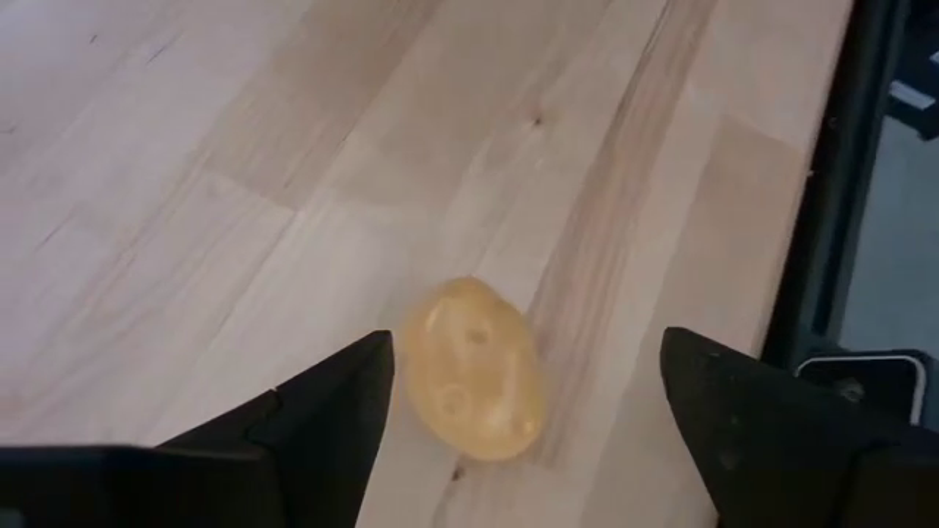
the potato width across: 4cm
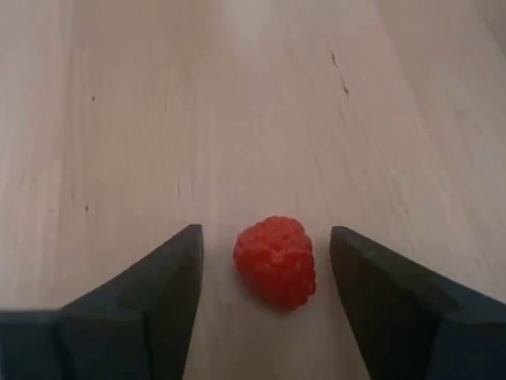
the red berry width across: 2cm
